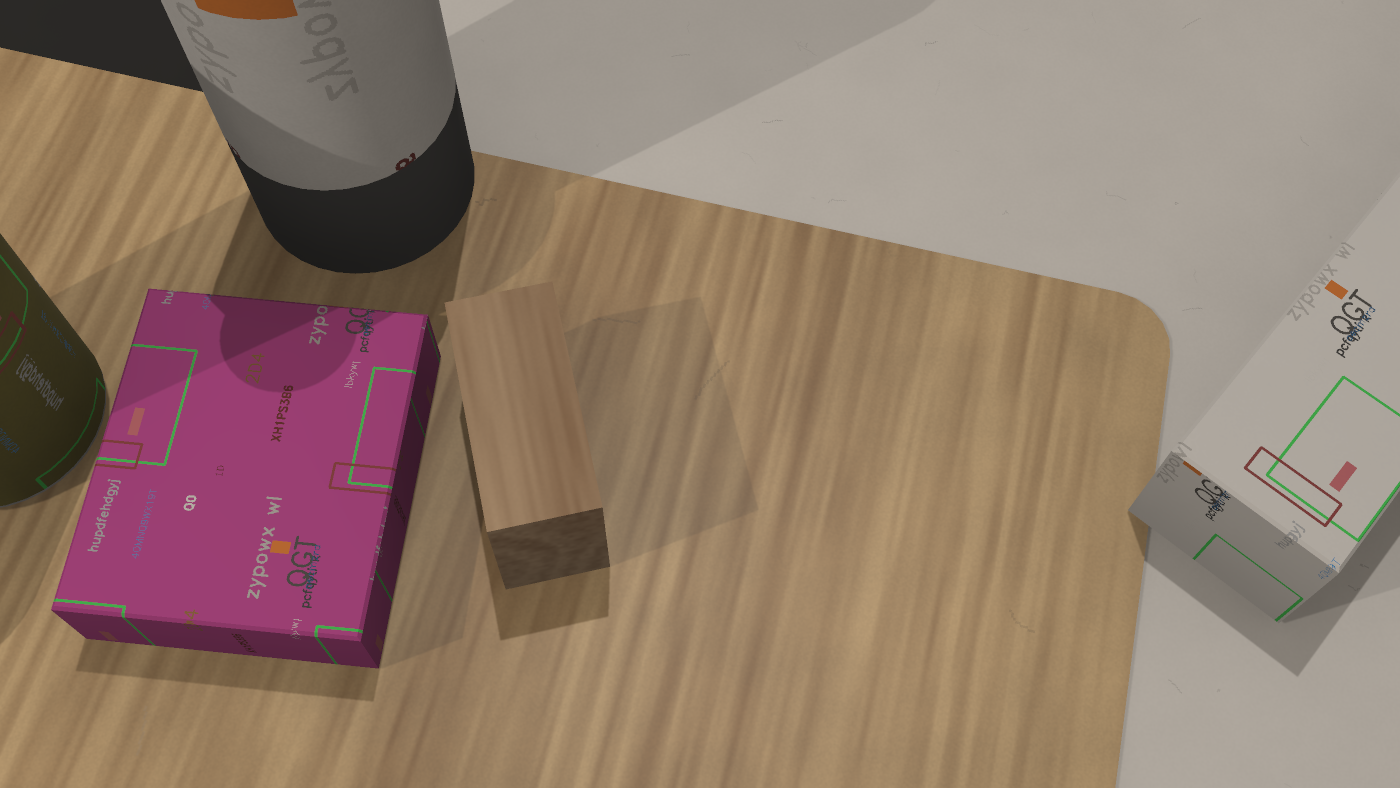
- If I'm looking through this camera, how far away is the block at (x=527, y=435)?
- 33.7 centimetres
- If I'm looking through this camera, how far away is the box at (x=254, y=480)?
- 34.8 centimetres
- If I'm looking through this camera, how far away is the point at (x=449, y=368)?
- 38.8 centimetres
